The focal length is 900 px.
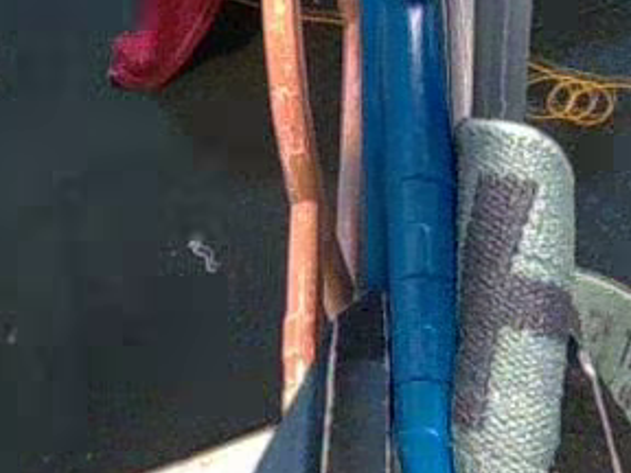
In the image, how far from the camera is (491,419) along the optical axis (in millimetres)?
75

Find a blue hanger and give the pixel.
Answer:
(412,336)

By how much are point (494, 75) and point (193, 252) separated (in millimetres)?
1034

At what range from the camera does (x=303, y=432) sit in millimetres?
77

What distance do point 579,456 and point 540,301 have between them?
1.4 centimetres

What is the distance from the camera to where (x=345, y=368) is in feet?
0.268

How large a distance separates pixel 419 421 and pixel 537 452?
10mm

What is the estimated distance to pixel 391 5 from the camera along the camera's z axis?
0.288 ft

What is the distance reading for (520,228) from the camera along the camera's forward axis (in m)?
0.078

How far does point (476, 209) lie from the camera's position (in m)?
0.081

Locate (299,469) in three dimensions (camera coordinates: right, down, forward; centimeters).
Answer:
(-0.1, 1.9, 7.4)

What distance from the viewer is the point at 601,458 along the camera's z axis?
76 mm

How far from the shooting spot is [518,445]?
7.4 centimetres

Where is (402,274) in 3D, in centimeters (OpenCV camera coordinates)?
(0.8, 0.4, 8.2)
